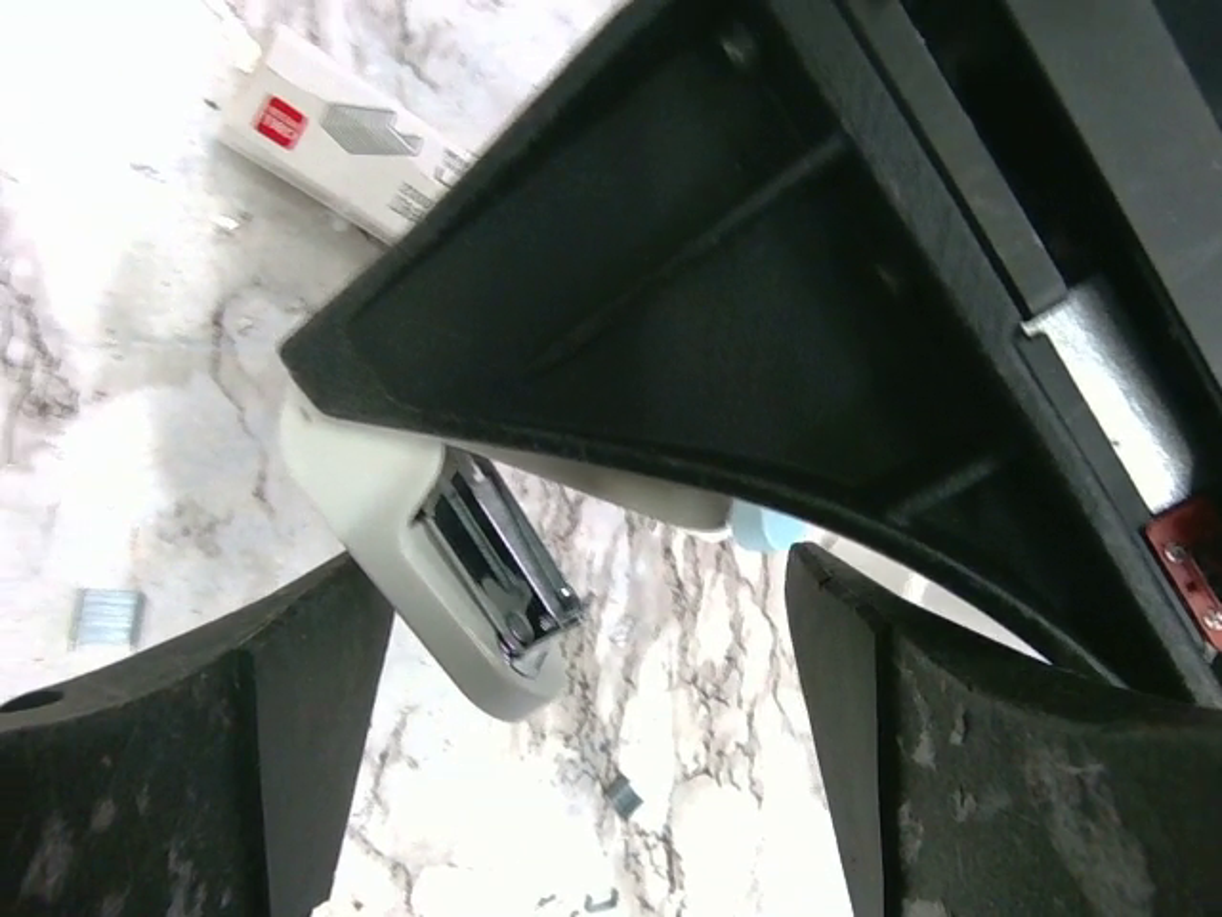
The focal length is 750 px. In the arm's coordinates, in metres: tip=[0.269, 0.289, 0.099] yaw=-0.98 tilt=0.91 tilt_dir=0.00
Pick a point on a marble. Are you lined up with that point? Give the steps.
Marble: at (159, 262)
Going straight down, the gripper lands at: (427, 497)
Gap right in the image ≈ -0.062 m
Gap up in the image ≈ 0.063 m
Image right, in the arm's axes = (cos(yaw), sin(yaw)) = (cos(-0.98), sin(-0.98)) = (0.557, -0.830)
Image up, in the arm's axes = (-sin(yaw), cos(yaw)) = (0.830, 0.557)
Move = gap right · image right + gap up · image up = -0.062 · (0.557, -0.830) + 0.063 · (0.830, 0.557) = (0.018, 0.087) m
Goal = tip + move = (0.269, 0.289) + (0.018, 0.087) = (0.287, 0.376) m
Distance to move = √(0.018² + 0.087²) = 0.089 m
Lined up (within 0.02 m)? 0.089 ≥ 0.02, so no
